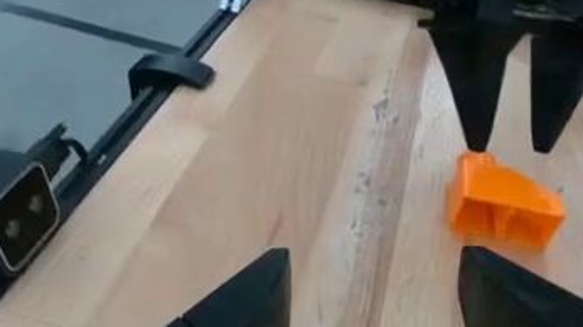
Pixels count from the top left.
What does the orange brick at (x=504, y=199) measure across, in cm? Round it. Answer: 5
Before I go further, how long is the orange brick at (x=504, y=199), in cm? Round it. Answer: 7
How far does the orange brick at (x=504, y=199) lie from the point of view of this shot, in cm? Round it. Answer: 33
